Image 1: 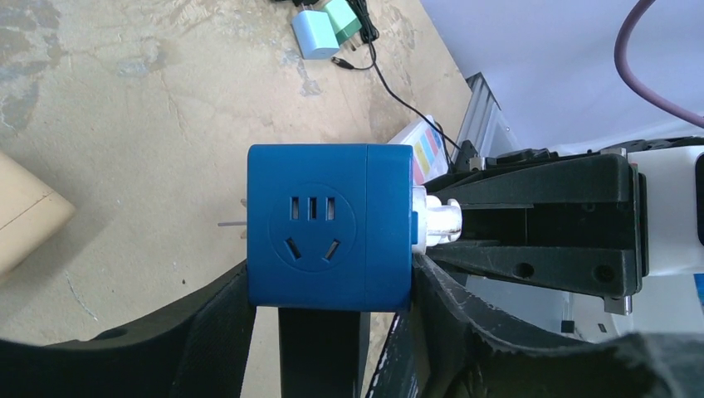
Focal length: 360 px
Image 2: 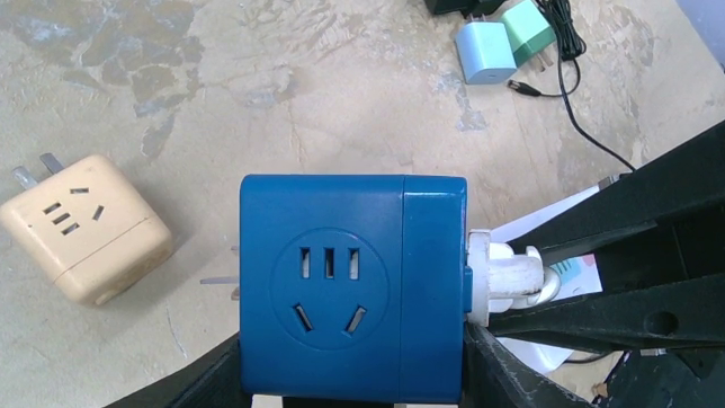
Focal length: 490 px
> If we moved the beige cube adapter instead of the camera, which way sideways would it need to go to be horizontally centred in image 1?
Right
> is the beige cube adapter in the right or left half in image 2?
Left
